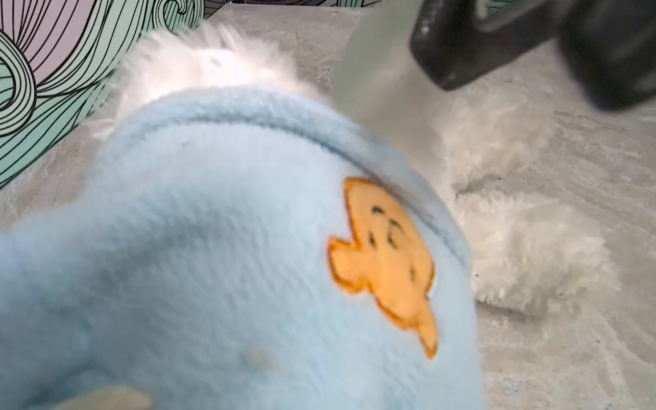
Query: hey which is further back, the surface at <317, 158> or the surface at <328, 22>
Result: My answer is the surface at <328, 22>.
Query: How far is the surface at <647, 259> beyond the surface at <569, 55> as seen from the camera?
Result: Something like 8.4 in.
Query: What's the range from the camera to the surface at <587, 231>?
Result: That's 8.3 in.
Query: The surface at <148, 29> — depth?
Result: 21.0 in or so.
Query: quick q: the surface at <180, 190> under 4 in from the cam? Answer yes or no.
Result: yes
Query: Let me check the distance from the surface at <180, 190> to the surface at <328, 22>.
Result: 21.6 in or so.
